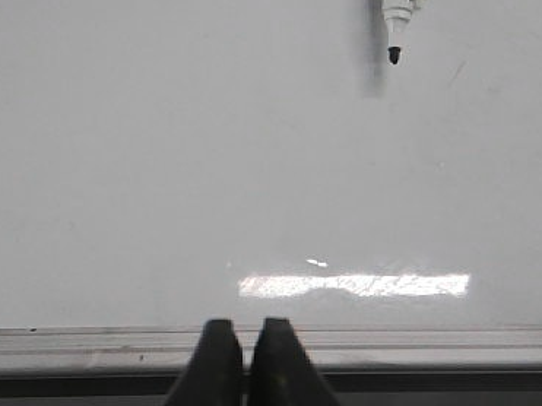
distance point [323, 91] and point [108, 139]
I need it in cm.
My estimate is 10.7 cm.
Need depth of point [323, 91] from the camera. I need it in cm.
The camera is 35.3 cm from point [323, 91].
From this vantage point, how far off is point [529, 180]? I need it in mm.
It's about 358 mm away.
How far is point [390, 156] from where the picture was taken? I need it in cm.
It's 35.1 cm away.
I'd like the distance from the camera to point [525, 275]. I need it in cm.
Estimated at 35.0 cm.
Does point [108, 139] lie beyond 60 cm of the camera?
No
